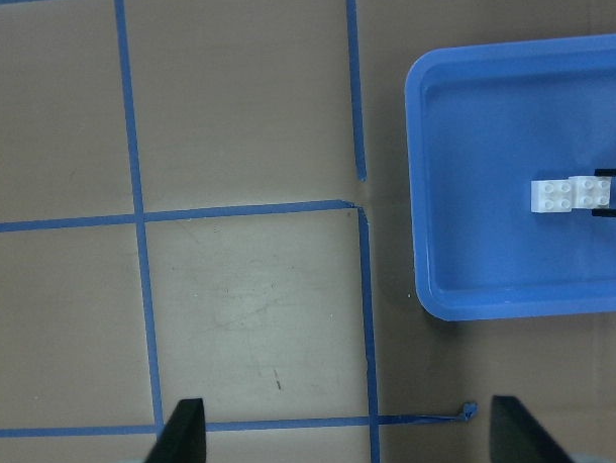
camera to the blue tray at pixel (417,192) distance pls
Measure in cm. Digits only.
46.0
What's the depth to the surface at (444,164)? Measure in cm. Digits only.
48.6
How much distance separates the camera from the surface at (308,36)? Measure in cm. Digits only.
48.7
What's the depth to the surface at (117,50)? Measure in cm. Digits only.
50.1
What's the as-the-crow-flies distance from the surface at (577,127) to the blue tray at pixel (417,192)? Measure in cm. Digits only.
18.1
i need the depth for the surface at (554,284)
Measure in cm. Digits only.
49.0
